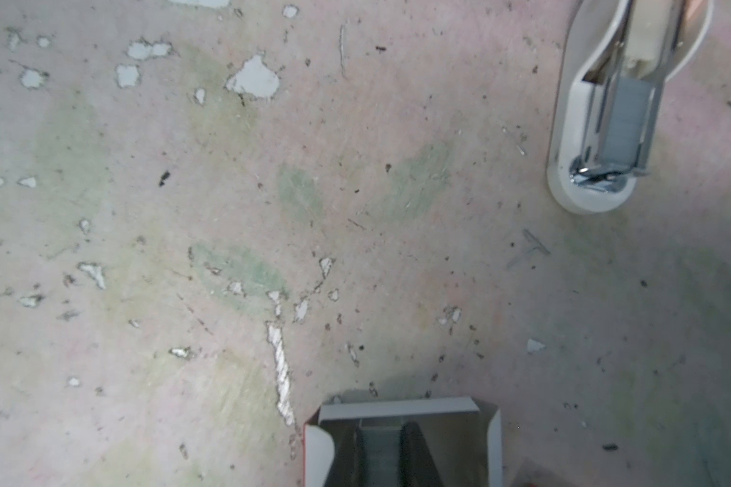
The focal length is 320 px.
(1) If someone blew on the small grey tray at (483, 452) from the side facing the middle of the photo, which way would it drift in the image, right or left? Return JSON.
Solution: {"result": "right"}
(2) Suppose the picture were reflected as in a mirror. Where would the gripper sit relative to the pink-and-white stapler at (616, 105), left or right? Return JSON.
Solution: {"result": "right"}
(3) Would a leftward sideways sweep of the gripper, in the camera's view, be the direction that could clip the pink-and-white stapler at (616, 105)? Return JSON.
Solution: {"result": "no"}
